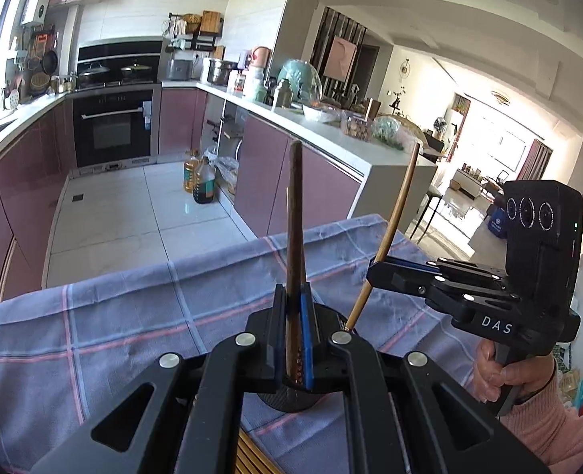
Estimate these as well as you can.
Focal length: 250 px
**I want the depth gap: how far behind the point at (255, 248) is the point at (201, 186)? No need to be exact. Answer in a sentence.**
That's about 1.3 metres.

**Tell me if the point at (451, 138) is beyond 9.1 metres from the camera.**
no

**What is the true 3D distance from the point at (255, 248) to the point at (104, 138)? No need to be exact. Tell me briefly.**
Just about 2.1 metres.

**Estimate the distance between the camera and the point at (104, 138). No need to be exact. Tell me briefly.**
Approximately 1.5 metres.

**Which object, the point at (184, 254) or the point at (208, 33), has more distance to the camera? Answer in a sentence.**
I'd go with the point at (208, 33).

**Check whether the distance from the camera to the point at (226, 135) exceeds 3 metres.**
no

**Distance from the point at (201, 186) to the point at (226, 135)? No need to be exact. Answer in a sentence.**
The distance is about 0.4 metres.

